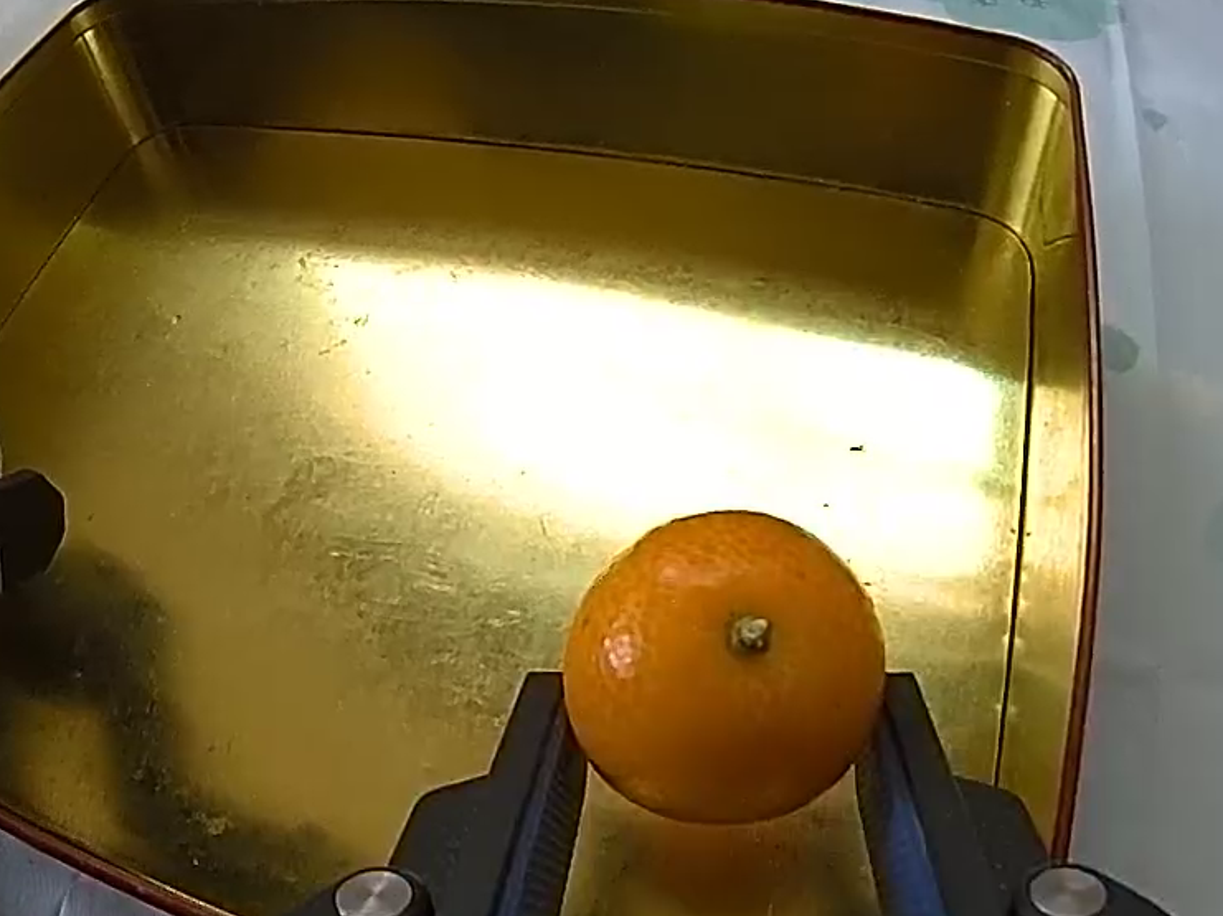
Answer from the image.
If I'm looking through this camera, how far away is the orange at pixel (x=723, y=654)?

9.7 cm

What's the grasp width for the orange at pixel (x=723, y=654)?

3.3 cm

